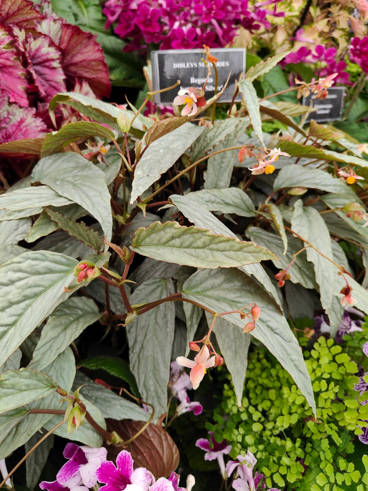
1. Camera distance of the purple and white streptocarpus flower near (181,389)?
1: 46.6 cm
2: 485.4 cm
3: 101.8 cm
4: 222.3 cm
1
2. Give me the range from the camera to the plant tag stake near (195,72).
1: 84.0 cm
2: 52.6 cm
2
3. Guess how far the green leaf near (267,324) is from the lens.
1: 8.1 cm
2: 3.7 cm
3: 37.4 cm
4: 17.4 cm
3
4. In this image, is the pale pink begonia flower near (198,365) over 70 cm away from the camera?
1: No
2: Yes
1
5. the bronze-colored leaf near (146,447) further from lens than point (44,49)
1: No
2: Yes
1
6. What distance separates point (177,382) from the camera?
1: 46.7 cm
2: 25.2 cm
1
